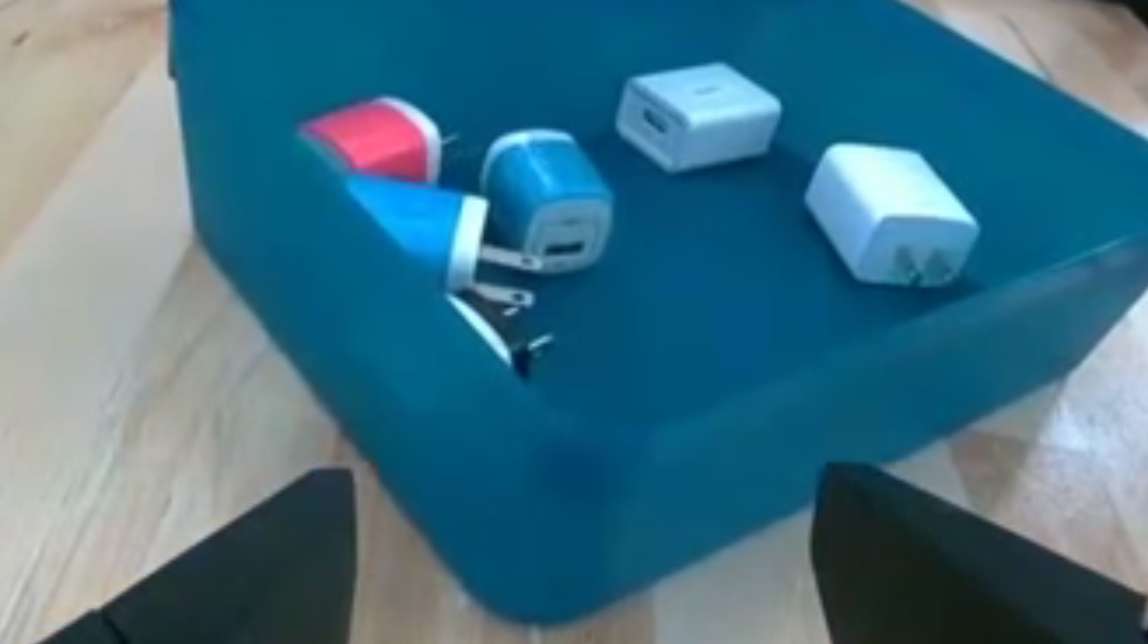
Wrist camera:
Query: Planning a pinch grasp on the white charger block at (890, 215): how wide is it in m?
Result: 0.058
